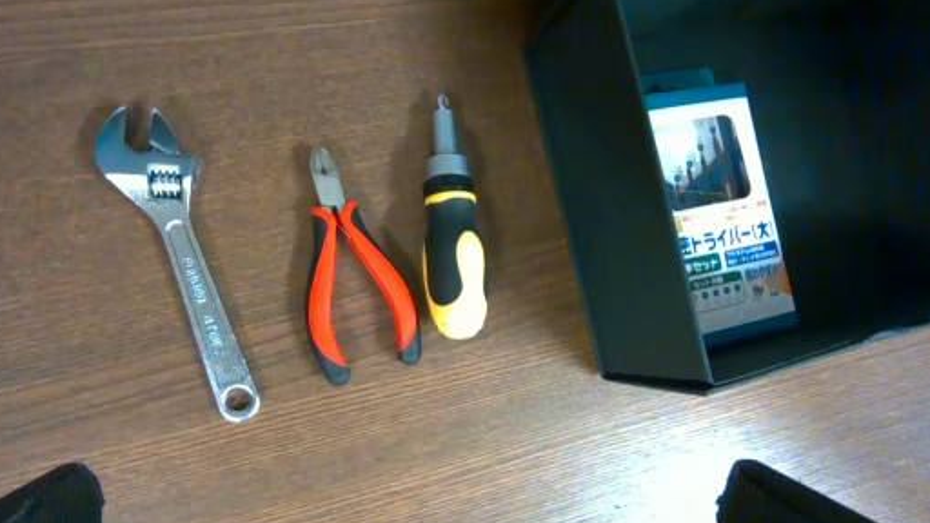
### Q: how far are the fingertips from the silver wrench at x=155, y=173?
0.219 m

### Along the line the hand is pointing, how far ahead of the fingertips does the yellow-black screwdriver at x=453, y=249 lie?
0.178 m

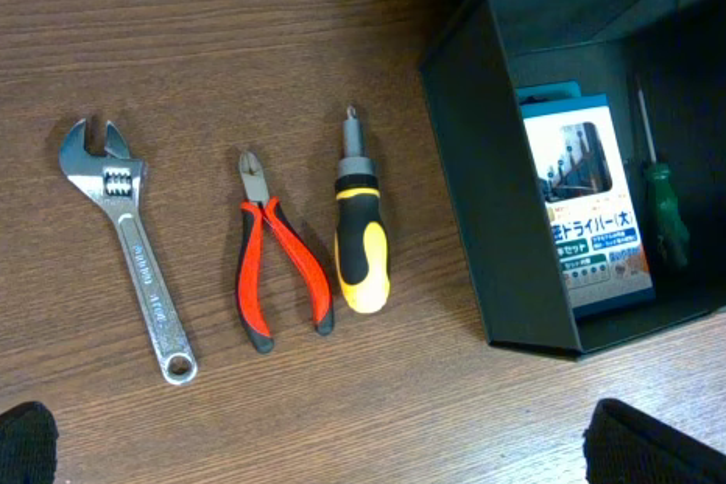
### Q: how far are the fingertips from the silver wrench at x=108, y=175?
0.219 m

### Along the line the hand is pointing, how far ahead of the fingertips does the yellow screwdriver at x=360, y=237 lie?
0.177 m

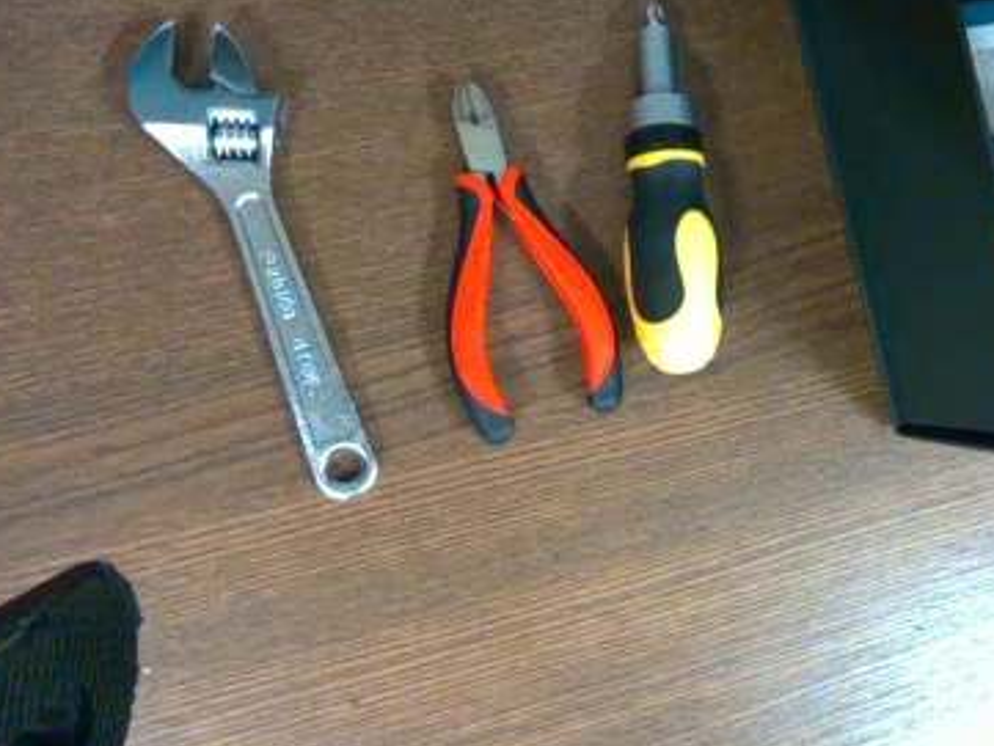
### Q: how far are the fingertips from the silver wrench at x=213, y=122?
0.220 m

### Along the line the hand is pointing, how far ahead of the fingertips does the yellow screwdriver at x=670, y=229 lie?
0.180 m

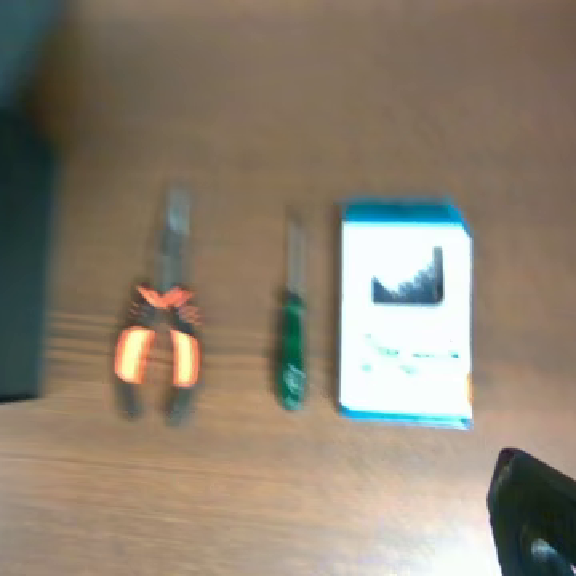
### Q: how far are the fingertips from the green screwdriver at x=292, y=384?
0.248 m

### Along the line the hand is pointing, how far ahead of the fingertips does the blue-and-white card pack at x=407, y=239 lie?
0.247 m

